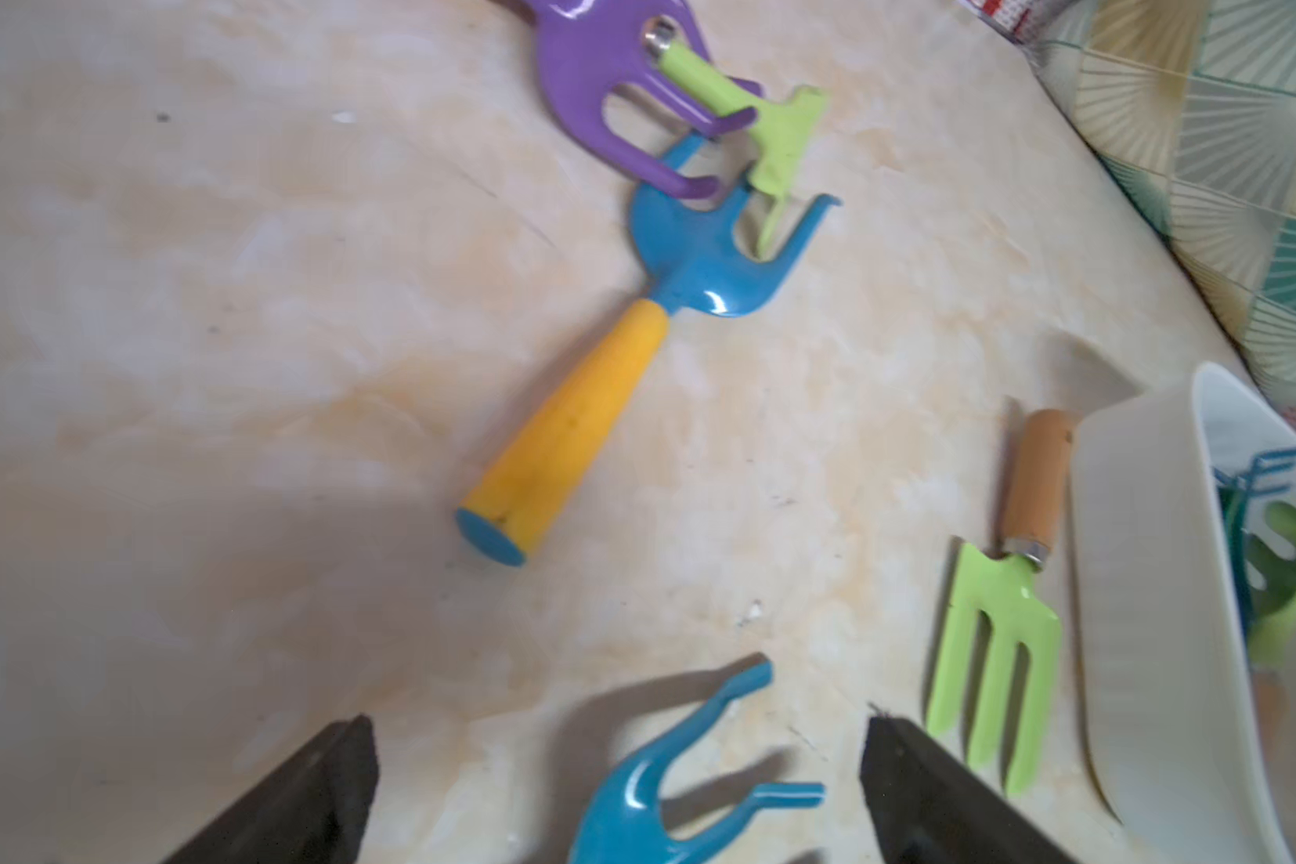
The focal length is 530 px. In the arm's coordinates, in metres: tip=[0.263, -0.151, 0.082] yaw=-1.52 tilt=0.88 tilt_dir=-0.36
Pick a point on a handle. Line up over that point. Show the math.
Handle: at (510, 507)
Spot straight below the gripper: (509, 701)
Offset right in the image ≈ -0.009 m
Offset up in the image ≈ 0.051 m
Image right, in the arm's axes = (cos(yaw), sin(yaw)) = (cos(-1.52), sin(-1.52)) = (0.051, -0.999)
Image up, in the arm's axes = (-sin(yaw), cos(yaw)) = (0.999, 0.051)
Move = offset right × image right + offset up × image up = -0.009 × (0.051, -0.999) + 0.051 × (0.999, 0.051) = (0.050, 0.012) m
New position = tip + move = (0.263, -0.151) + (0.050, 0.012) = (0.313, -0.139) m
Length of the move = √(0.050² + 0.012²) = 0.051 m
Lined up already (within 0.02 m)? 0.051 ≥ 0.02, so no
